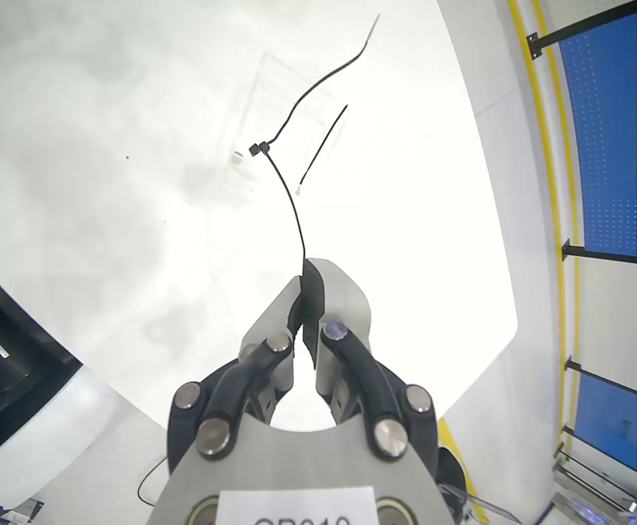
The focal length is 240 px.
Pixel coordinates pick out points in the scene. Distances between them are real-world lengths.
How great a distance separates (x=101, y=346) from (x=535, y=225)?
223.7cm

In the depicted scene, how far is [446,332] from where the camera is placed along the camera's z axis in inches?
16.50

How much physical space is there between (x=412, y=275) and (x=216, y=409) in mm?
350

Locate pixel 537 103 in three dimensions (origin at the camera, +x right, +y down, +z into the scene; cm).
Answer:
(143.3, -101.5, 136.1)

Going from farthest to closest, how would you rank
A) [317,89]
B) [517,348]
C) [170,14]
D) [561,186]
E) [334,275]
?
[517,348], [561,186], [317,89], [170,14], [334,275]

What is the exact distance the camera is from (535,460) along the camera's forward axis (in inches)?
93.15

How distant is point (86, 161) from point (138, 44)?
10.9 centimetres

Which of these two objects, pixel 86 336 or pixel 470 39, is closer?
pixel 86 336

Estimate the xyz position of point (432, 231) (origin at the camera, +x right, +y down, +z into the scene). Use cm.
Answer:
(18.6, -4.8, 36.3)

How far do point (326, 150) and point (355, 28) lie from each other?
0.475 feet

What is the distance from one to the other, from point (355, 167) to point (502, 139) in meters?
1.583

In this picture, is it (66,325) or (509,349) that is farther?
(509,349)

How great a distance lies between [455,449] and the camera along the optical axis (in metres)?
1.674

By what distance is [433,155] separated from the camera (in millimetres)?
335

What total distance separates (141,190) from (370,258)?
0.266 meters

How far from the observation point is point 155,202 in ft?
0.724

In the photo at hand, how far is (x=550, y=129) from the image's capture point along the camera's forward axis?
141.7 cm

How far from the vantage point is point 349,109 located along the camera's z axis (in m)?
0.274

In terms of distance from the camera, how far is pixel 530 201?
1.503m

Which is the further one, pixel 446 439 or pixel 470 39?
pixel 446 439

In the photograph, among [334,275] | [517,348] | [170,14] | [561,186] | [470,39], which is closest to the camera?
[334,275]

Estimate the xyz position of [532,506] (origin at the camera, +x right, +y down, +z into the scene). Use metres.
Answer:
(2.873, 3.096, 2.719)

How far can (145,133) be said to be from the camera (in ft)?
0.676
